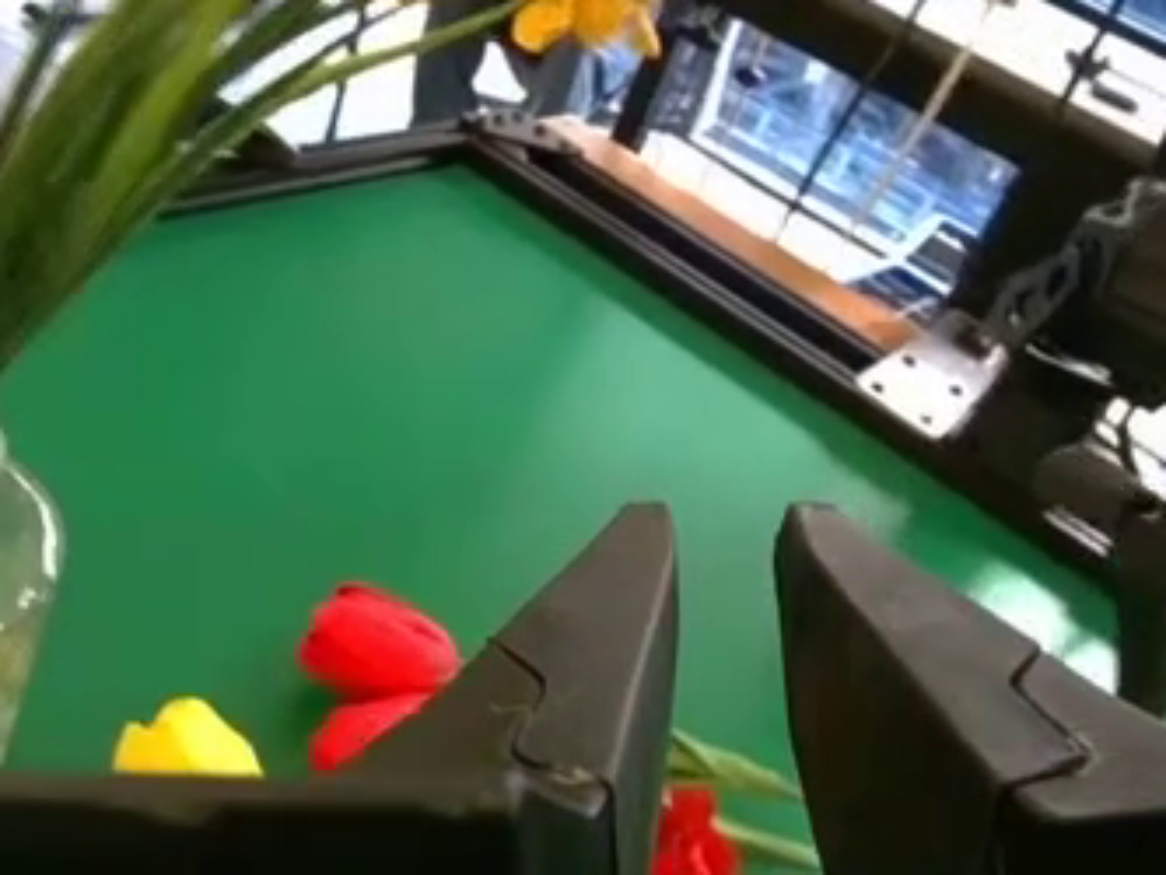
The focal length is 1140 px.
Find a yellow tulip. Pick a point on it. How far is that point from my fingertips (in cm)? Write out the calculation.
Where the fingertips would meet: pixel (703, 573), depth ≈ 11.0 cm
Yellow tulip: pixel (187, 747), depth ≈ 27.9 cm
Forward = object depth - fingertip depth = 27.9 - 11.0 = 16.9 cm
Right of the fingertips ≈ -11.2 cm
Down from the fingertips ≈ 7.3 cm
Straight-line distance = √(forward² + right² + down²) = √(16.9² + (-11.2)² + 7.3²) = 21.5 cm
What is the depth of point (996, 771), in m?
0.06
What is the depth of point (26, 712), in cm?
30.4
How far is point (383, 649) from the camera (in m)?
0.33
